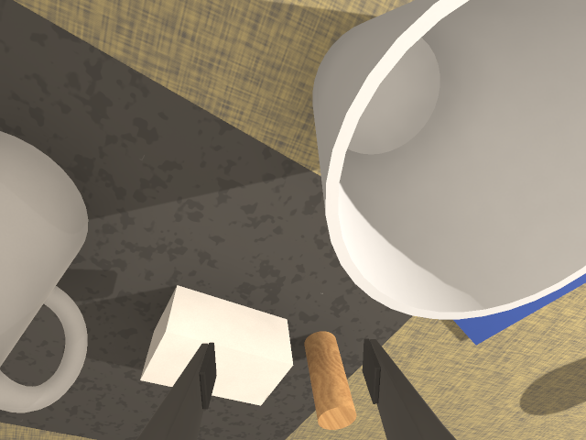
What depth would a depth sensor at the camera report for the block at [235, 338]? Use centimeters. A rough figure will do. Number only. 20
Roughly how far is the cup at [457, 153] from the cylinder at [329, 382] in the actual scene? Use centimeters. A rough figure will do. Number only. 15
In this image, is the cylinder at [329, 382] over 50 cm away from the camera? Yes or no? no
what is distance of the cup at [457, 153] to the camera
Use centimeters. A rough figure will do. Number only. 15
